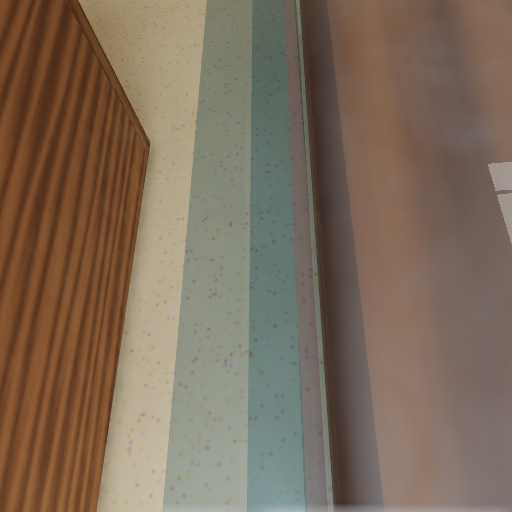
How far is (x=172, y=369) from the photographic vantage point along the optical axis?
1.10 m

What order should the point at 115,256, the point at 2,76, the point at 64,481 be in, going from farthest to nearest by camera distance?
1. the point at 115,256
2. the point at 64,481
3. the point at 2,76

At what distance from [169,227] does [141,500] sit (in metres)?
0.68

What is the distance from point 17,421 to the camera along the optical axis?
745 millimetres

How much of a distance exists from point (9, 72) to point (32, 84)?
6.4 centimetres

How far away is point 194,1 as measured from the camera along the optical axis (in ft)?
5.86

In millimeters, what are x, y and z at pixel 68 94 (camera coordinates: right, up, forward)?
(-399, 344, 974)

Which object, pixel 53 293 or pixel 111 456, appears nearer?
pixel 53 293

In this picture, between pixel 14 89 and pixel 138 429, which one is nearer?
pixel 14 89

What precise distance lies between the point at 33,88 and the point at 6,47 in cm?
8.4

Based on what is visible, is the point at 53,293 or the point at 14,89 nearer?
the point at 14,89

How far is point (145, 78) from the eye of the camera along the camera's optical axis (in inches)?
63.53

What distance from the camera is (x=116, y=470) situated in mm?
1012

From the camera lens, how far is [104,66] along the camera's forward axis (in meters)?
1.16

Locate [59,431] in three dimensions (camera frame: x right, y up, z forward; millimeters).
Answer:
(-369, -330, 860)

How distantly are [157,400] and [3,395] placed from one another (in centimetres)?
40.9

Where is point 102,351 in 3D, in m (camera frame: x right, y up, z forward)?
(-0.352, -0.219, 1.049)

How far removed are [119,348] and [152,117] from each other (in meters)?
0.79

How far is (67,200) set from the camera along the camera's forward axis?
0.94m

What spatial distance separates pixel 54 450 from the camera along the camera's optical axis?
84.0cm

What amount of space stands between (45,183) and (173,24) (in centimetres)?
114.4

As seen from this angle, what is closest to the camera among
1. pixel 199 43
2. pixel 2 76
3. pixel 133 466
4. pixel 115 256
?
pixel 2 76

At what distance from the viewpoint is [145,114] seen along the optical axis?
5.014 ft
